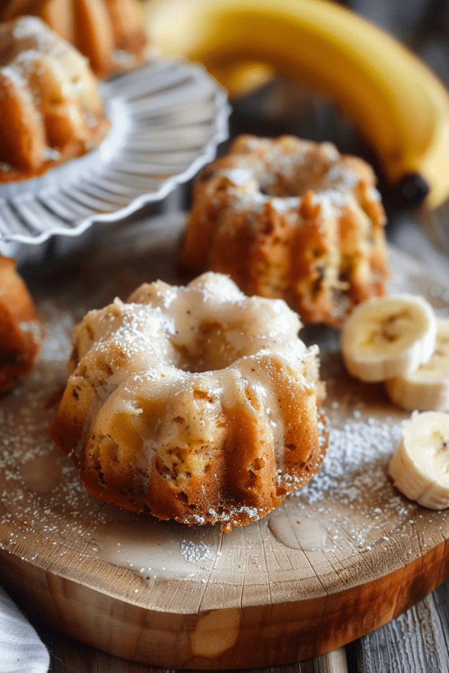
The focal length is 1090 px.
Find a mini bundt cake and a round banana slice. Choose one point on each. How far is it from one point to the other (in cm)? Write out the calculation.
Mini bundt cake: pixel (192, 403), depth: about 32.1 cm
Round banana slice: pixel (388, 337), depth: about 39.3 cm
Difference across the image: about 7.2 cm
Depth difference = 39.3 - 32.1 = 7.2 cm
Distance = sqrt(difference across the image^2 + depth difference^2) = sqrt(7.2^2 + 7.2^2) = 10.2 cm
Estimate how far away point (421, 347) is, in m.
0.383
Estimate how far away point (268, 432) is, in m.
0.329
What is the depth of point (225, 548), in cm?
33.5
